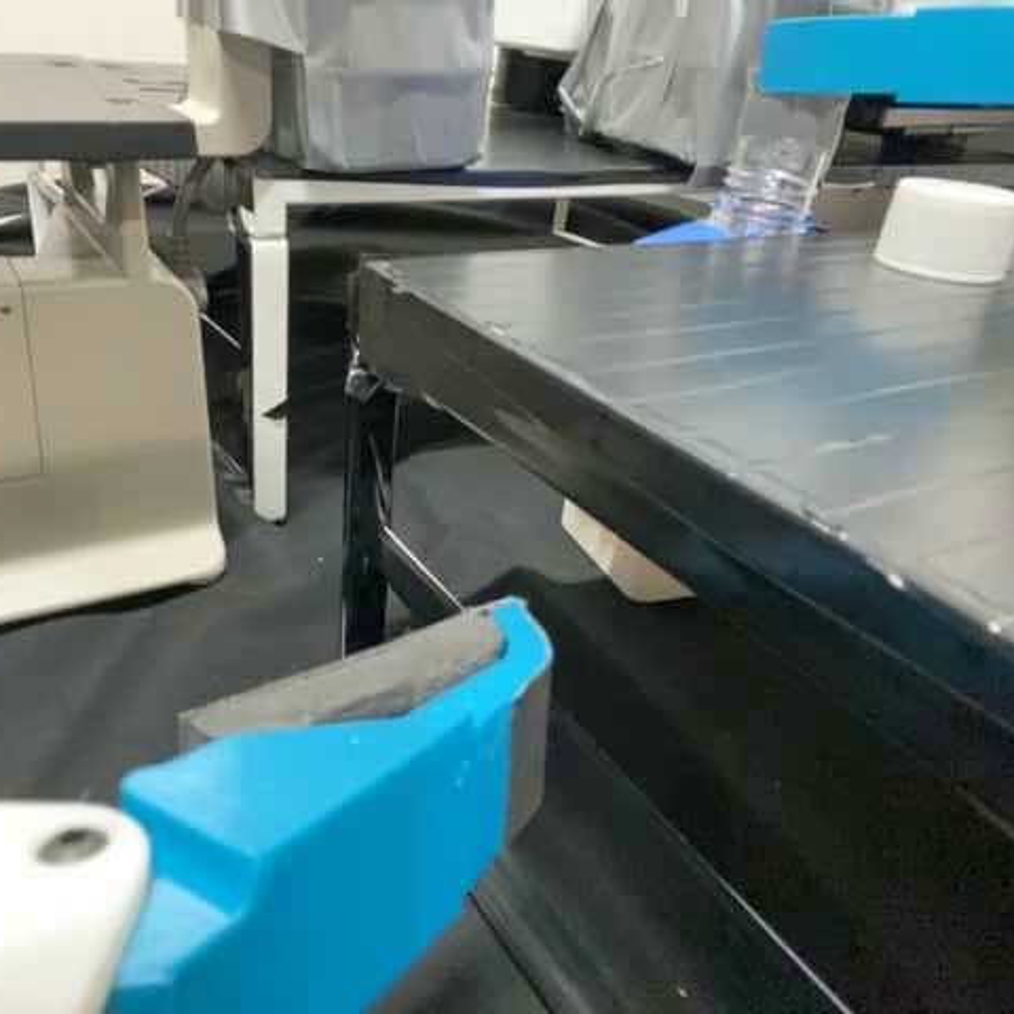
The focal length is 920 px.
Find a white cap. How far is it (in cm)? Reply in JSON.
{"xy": [951, 231], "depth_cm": 28.2}
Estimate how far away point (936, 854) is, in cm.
29.0
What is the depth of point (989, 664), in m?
0.12
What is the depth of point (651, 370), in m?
0.20
